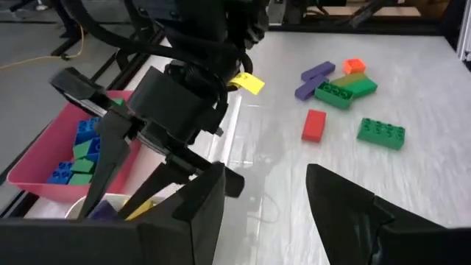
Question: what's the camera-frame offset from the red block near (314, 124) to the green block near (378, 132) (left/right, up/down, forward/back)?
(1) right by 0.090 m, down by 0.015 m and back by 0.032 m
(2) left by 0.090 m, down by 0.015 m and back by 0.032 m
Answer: 1

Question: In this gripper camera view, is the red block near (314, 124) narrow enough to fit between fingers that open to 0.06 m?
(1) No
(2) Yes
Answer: 2

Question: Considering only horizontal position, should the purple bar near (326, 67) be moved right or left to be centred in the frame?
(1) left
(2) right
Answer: 1

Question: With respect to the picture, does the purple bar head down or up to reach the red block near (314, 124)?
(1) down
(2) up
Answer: 1

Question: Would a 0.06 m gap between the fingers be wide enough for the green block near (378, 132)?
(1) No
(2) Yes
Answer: 2

